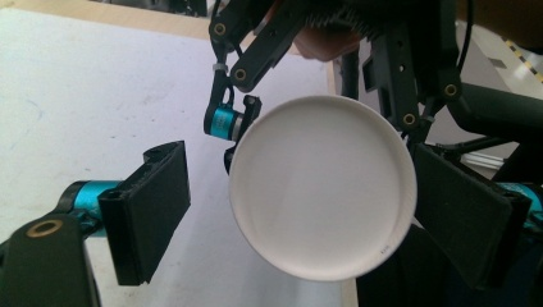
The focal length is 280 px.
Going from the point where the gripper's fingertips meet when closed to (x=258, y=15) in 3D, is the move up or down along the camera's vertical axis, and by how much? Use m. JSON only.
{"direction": "up", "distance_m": 0.071}

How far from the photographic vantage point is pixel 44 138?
0.864 ft

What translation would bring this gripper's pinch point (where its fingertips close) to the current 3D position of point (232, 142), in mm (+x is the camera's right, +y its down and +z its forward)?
(-50, -18, 175)

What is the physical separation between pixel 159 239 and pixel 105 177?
0.199 meters

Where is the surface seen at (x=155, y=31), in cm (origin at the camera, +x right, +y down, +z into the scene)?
(-18.5, -19.5, 44.2)

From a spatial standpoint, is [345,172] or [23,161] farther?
[23,161]

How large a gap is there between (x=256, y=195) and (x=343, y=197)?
0.086 feet

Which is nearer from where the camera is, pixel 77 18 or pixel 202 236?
pixel 202 236

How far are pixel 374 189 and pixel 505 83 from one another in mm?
2220

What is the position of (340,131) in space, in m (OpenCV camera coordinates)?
(0.021, -0.007, 0.084)

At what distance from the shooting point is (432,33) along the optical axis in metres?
0.124

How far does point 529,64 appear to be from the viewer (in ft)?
6.367

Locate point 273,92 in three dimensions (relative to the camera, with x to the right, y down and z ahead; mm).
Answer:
(2, -78, 358)

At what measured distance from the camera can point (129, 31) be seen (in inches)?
16.54

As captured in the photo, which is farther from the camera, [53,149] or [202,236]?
[53,149]

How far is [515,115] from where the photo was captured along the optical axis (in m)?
0.325

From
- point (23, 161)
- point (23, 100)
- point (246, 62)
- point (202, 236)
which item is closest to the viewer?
point (246, 62)

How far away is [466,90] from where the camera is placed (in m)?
0.345

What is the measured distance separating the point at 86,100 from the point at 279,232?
31.6cm

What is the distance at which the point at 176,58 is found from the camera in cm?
38.3

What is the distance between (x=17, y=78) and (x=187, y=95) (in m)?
0.192

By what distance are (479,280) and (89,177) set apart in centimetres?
27.4

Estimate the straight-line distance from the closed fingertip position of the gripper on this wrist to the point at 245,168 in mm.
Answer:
35

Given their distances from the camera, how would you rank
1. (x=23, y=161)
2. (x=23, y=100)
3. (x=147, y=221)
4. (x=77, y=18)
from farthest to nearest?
(x=77, y=18)
(x=23, y=100)
(x=23, y=161)
(x=147, y=221)

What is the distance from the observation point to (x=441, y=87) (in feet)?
0.419

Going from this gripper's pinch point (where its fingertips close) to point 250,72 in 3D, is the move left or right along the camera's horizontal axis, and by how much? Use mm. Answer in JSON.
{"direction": "left", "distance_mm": 19}

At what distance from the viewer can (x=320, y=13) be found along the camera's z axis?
12.9cm
